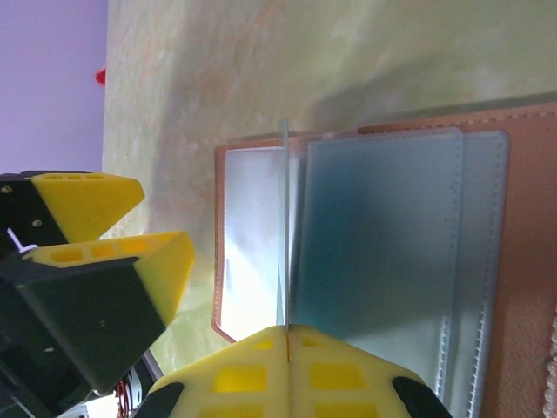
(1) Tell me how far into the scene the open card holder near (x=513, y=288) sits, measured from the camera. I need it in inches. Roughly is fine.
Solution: 3 in
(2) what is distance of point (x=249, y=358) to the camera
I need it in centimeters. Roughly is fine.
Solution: 7 cm
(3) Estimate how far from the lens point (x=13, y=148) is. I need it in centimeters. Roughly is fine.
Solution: 55 cm
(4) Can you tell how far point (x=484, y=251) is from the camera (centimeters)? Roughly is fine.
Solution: 8 cm
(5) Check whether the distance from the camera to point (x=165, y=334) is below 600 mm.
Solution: Yes
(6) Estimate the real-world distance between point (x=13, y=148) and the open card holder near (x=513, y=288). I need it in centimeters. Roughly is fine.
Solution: 69 cm
